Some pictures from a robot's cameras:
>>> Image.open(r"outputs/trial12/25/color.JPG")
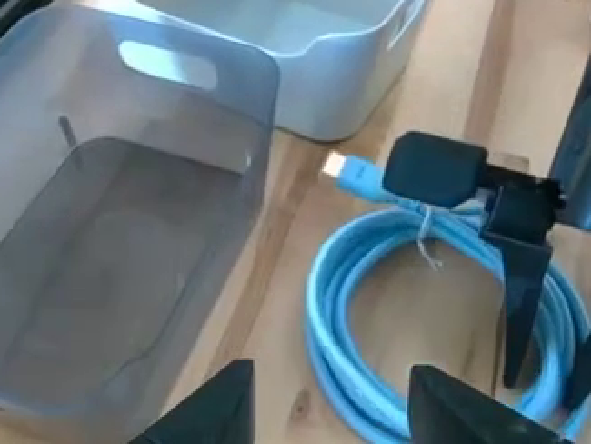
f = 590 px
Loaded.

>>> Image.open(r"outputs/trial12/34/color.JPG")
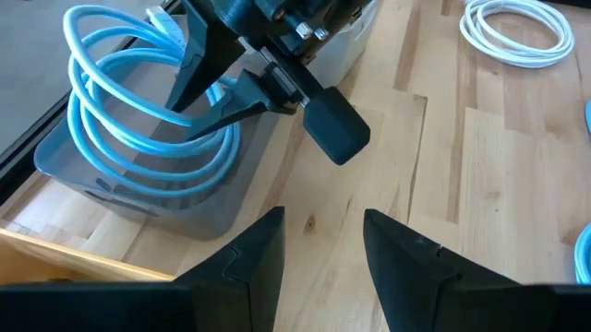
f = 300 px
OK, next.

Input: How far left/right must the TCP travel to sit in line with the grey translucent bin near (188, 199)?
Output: 11.4 centimetres to the left, more or less.
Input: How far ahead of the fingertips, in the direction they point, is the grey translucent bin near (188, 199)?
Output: 15.9 centimetres forward.
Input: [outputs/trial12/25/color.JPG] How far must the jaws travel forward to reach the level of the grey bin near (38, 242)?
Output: That'd be 21.2 centimetres.
